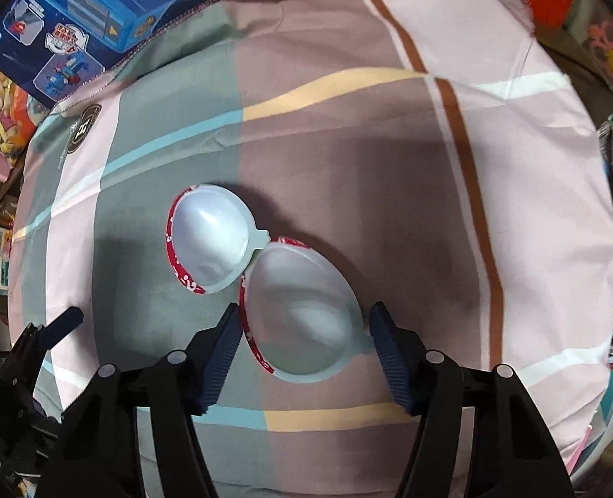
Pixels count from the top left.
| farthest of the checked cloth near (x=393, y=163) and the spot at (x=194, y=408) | the checked cloth near (x=393, y=163) |
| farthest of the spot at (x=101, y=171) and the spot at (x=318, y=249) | the spot at (x=101, y=171) |
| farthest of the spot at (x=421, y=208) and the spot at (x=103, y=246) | the spot at (x=103, y=246) |
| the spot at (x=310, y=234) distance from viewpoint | 14.2 cm |
